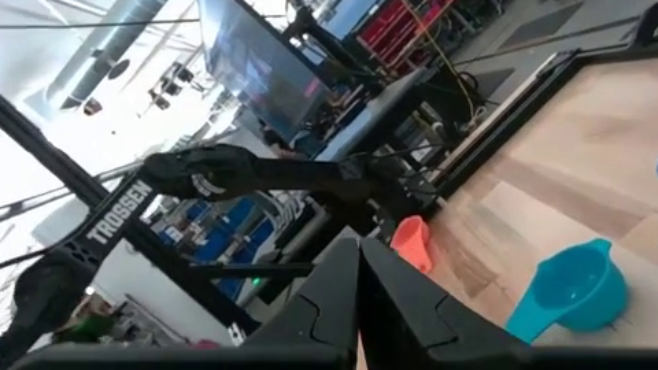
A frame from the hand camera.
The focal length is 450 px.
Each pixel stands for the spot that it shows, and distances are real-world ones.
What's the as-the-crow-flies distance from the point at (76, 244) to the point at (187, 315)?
3562 mm.

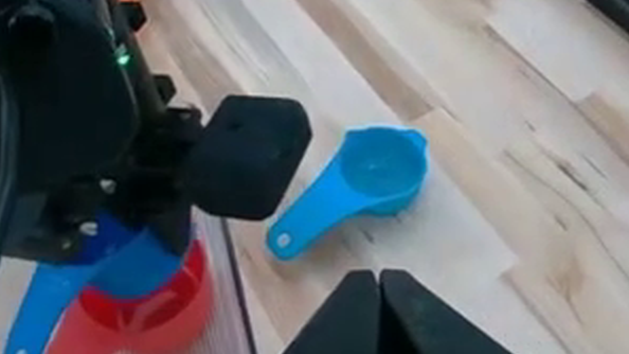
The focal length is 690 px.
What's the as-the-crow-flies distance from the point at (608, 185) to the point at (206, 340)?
322 mm.

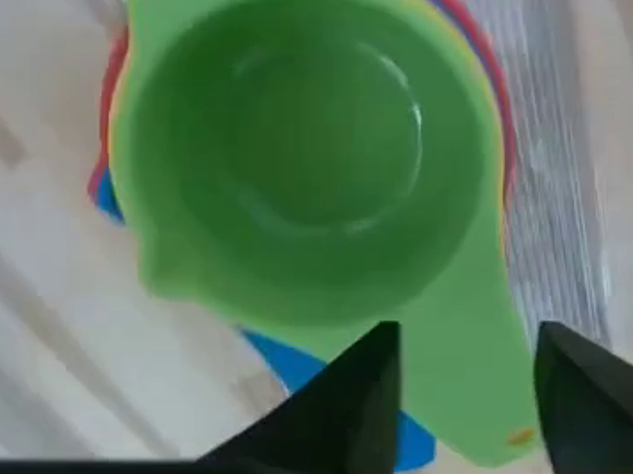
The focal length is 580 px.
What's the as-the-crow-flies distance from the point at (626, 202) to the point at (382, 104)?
90 mm.

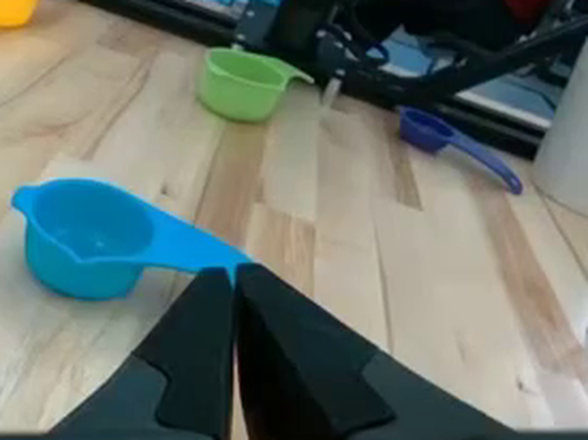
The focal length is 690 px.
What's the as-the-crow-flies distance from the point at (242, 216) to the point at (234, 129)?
132 mm.

